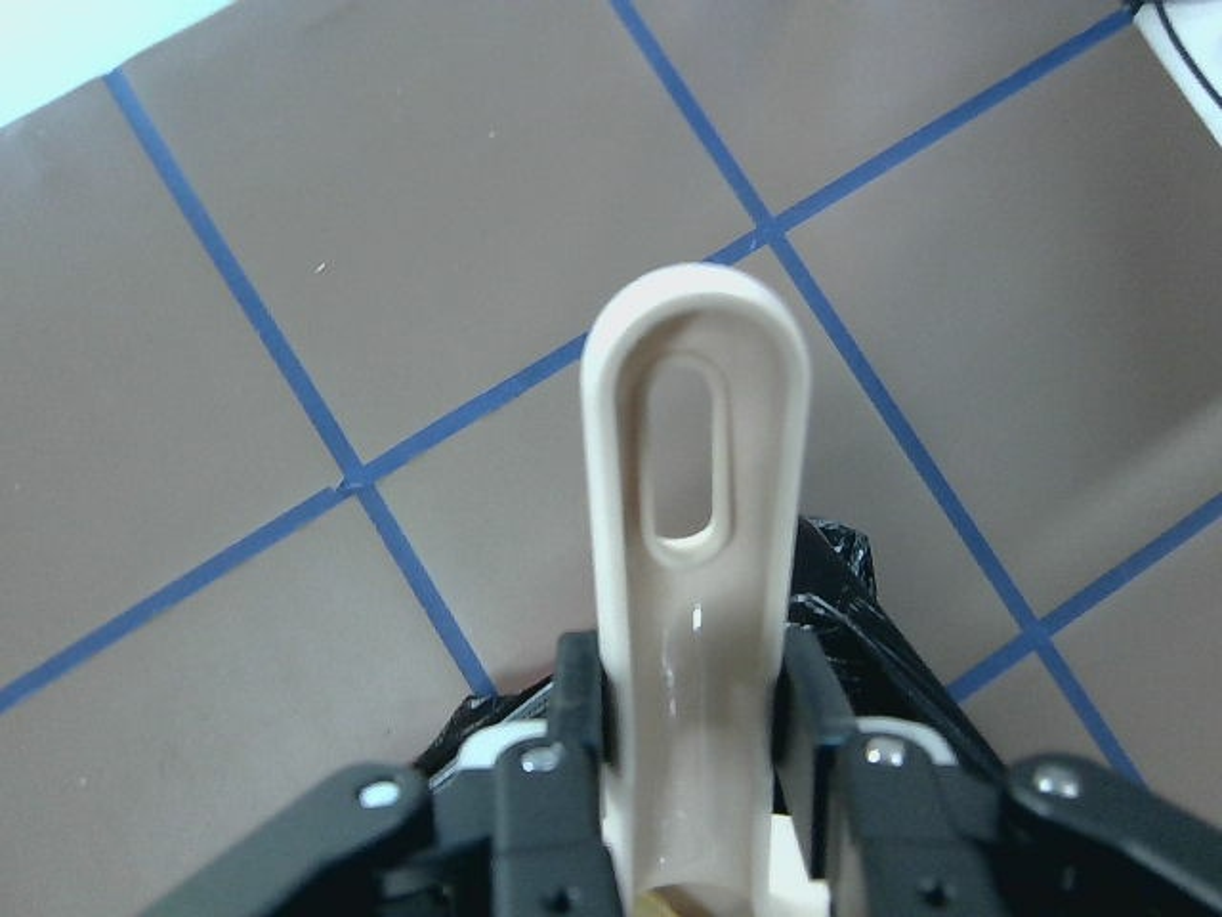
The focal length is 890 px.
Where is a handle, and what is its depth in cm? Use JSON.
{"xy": [690, 606], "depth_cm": 15.3}
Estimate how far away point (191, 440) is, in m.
0.455
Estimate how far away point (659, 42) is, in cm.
53.7
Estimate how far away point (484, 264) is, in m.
0.490
